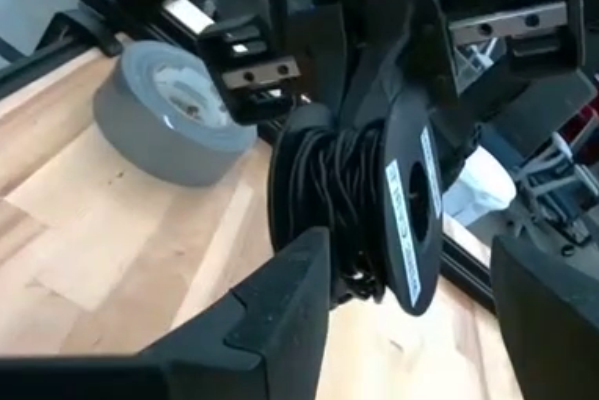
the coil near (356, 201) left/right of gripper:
Left
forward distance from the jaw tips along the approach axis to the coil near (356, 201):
1.0 inches
